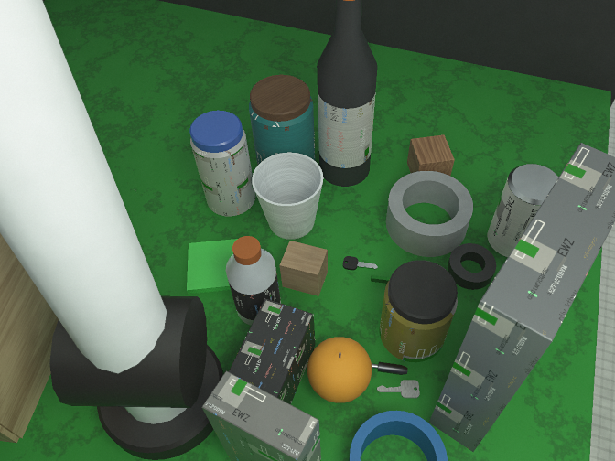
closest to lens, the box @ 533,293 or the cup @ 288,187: The box.
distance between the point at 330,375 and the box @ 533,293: 26.2 cm.
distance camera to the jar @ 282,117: 73.2 cm.
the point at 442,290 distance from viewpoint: 60.1 cm.
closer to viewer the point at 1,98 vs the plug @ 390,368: The point at 1,98.
